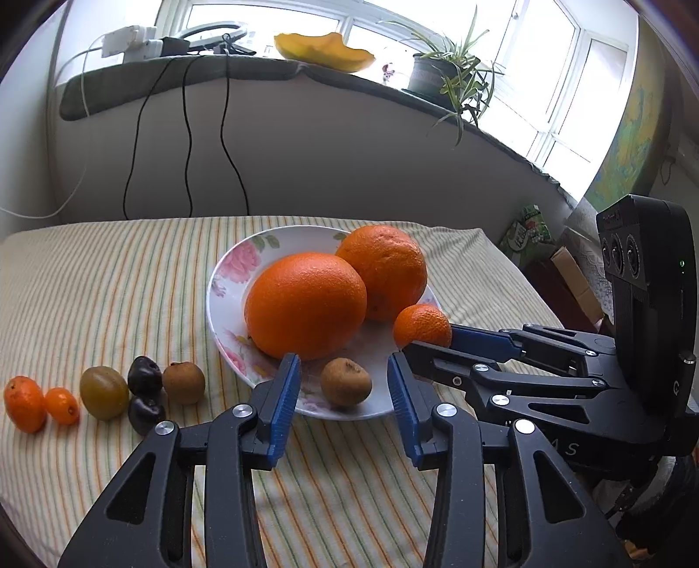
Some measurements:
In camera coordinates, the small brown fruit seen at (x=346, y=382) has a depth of 128 mm.
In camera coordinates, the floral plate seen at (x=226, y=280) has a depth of 180 mm.
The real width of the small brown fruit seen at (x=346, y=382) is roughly 26 mm.
